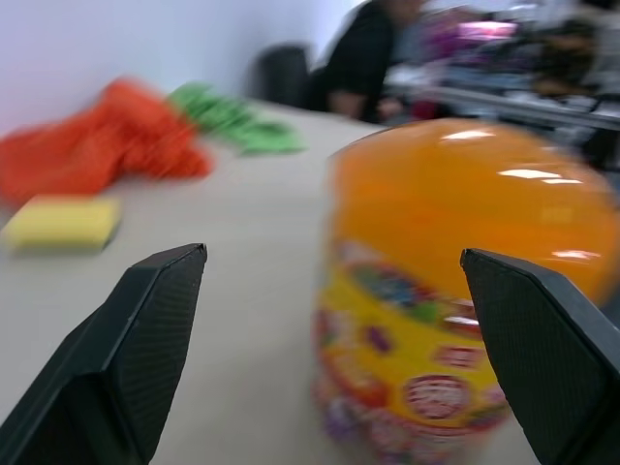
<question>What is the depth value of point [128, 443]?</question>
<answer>6.3 cm</answer>
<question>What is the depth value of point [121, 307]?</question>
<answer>6.5 cm</answer>
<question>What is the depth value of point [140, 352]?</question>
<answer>6.4 cm</answer>
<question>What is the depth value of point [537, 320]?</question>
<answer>7.0 cm</answer>
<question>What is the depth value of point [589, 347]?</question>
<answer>5.8 cm</answer>
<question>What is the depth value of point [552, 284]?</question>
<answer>7.1 cm</answer>
